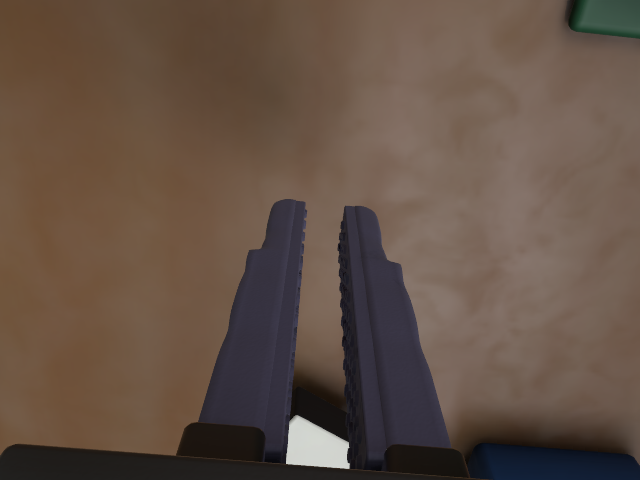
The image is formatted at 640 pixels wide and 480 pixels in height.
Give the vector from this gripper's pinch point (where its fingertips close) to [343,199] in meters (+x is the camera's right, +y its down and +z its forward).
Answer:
(0.010, -0.013, 0.055)

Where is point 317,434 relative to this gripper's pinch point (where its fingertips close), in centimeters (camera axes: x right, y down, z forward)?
(-0.2, 10.3, 7.6)

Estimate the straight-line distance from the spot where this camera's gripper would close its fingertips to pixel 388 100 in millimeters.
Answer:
69

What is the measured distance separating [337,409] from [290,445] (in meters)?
0.031

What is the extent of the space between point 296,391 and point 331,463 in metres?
0.042

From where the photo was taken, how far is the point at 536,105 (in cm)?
20.3

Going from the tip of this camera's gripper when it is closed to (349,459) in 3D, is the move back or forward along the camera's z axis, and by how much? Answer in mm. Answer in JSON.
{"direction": "back", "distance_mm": 77}

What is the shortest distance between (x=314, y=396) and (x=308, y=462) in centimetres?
3.3

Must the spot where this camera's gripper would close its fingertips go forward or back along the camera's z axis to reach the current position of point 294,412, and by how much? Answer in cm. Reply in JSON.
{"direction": "forward", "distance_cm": 7.4}

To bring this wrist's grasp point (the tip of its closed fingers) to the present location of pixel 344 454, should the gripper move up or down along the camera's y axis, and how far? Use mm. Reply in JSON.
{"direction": "down", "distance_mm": 116}

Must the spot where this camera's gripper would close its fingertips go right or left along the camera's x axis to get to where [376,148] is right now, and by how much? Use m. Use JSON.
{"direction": "right", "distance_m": 0.024}

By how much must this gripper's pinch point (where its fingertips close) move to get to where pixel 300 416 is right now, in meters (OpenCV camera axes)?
(-0.011, 0.093, 0.072)

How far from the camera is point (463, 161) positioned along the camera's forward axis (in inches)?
8.43

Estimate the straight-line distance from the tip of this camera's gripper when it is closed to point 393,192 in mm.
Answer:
64

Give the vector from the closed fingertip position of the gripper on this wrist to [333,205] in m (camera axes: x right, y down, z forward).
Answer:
(0.005, -0.011, 0.056)

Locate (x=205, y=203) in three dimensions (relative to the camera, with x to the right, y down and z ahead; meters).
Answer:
(-0.053, -0.017, 0.224)

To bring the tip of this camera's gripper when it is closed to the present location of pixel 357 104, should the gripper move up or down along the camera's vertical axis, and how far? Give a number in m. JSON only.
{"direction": "up", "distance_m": 0.052}

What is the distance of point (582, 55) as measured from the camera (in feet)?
0.637

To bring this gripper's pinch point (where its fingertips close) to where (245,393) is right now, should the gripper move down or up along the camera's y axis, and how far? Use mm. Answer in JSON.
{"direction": "down", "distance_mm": 32}

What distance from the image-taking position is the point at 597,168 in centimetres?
21.5
